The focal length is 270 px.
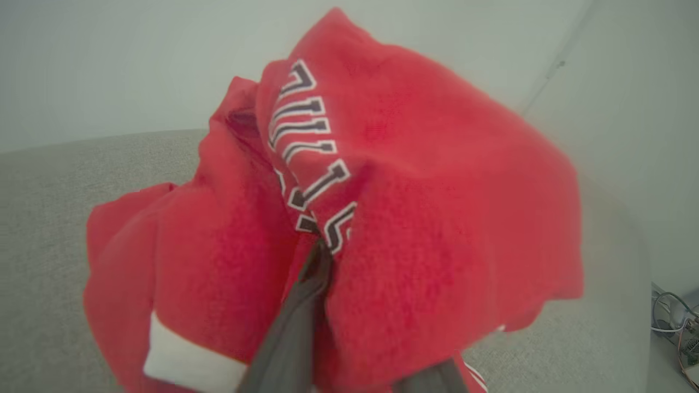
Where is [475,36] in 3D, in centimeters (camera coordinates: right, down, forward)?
(25.4, -35.7, 52.5)

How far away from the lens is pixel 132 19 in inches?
11.82

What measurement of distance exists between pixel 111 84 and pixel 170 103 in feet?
0.230

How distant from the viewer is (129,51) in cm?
32.0

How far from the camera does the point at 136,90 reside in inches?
13.99

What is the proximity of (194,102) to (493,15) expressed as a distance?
55.9 cm

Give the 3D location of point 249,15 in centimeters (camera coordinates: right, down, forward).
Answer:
(-13.4, -27.4, 36.3)

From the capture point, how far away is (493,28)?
521 mm

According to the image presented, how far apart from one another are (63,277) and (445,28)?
0.630 metres

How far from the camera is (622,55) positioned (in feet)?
1.677

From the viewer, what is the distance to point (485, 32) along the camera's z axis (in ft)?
1.716

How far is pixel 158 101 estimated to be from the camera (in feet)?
1.244

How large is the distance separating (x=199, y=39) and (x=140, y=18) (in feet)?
0.219

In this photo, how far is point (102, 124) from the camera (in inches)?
14.17

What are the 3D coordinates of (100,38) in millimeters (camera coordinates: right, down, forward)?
(-285, -205, 296)

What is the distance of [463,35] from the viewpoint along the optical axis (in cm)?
51.9
